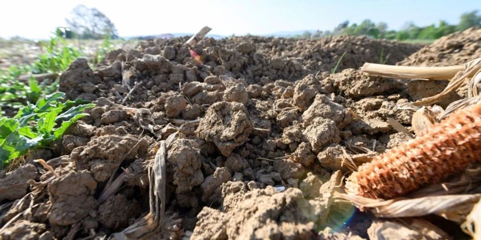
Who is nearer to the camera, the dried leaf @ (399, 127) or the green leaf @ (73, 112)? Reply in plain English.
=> Looking at the dried leaf @ (399, 127) and the green leaf @ (73, 112), the camera sits closer to the dried leaf.
